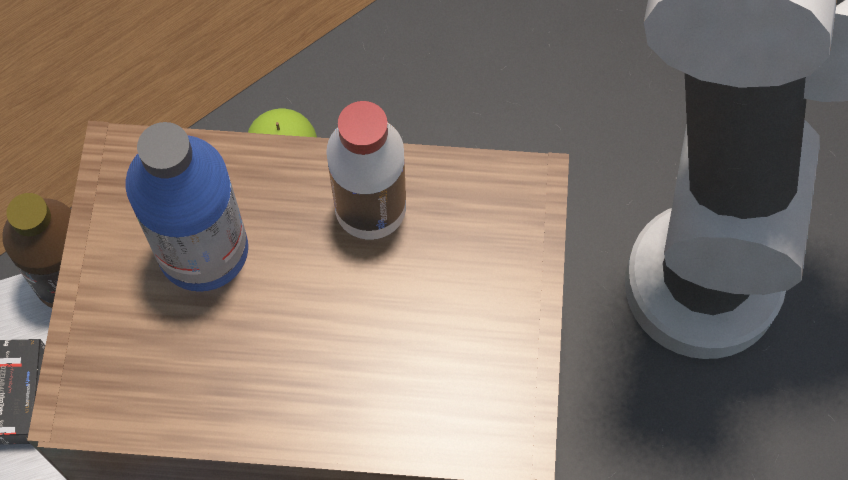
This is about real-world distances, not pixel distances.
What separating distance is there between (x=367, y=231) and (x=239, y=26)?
144.2 cm

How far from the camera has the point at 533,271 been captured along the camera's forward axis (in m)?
0.967

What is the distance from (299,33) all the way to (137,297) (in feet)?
4.672

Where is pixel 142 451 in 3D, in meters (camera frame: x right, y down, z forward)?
(-0.179, 0.135, 0.920)

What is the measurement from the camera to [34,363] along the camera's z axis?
1144 mm

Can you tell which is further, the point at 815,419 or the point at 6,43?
the point at 6,43

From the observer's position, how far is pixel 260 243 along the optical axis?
975mm

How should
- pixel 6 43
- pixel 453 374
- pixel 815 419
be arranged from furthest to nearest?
pixel 6 43
pixel 815 419
pixel 453 374

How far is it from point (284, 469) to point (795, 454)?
1.447 feet

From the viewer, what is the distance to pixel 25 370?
114.2 cm

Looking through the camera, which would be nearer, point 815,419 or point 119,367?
point 119,367

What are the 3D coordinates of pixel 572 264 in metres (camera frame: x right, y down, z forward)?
(0.124, 0.020, 1.206)

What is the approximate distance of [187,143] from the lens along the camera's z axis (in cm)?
83.1

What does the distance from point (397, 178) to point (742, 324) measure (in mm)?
373

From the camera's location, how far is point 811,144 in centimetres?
102.3

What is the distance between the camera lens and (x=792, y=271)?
1.002 m

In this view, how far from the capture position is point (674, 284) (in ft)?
3.743
